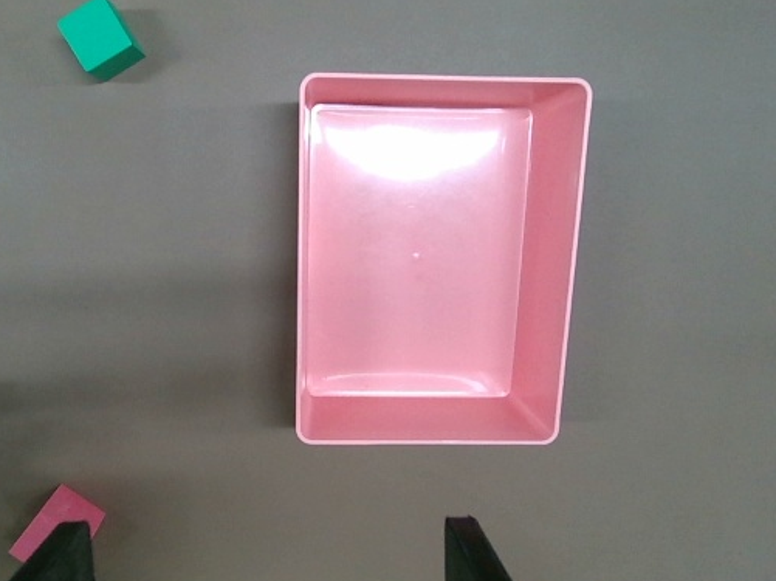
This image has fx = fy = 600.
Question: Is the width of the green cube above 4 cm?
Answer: Yes

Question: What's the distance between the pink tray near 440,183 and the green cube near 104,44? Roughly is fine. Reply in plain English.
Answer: They're about 34 cm apart.

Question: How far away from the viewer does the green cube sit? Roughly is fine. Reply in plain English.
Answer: Around 52 cm.

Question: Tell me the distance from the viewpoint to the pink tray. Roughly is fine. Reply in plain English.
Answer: Around 60 cm.

